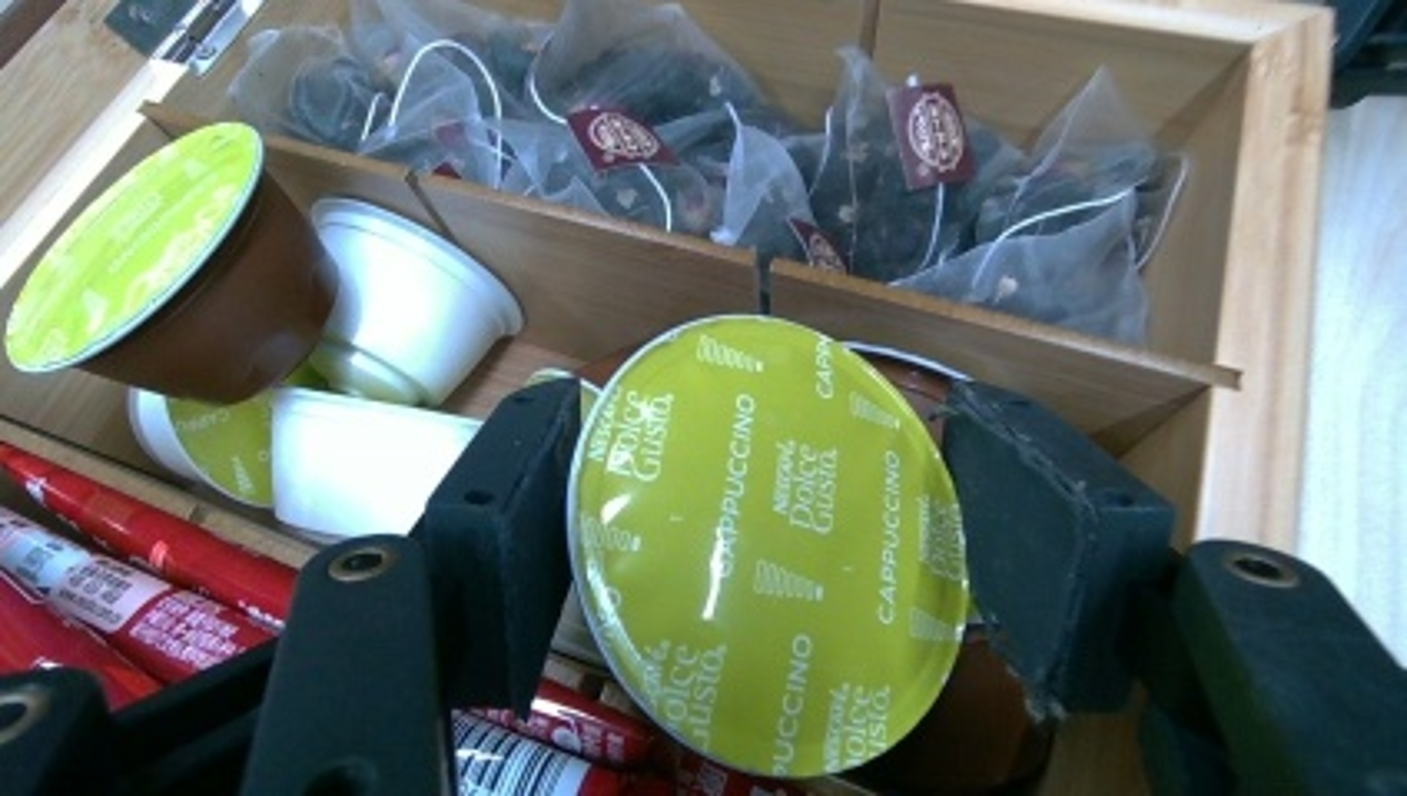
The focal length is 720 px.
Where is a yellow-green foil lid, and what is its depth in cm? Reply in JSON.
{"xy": [131, 253], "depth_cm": 11.5}
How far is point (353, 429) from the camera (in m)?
0.138
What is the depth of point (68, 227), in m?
0.134
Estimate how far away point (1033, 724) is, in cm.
11.6
